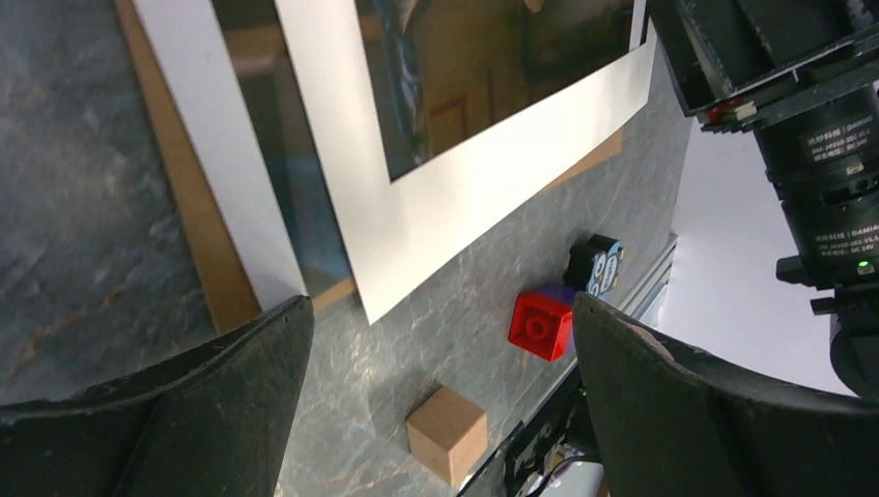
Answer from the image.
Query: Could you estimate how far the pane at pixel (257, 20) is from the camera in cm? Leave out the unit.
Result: 11.4
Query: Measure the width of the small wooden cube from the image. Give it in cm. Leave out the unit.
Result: 4.1
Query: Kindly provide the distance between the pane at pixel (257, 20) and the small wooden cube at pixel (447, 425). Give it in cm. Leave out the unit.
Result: 18.7
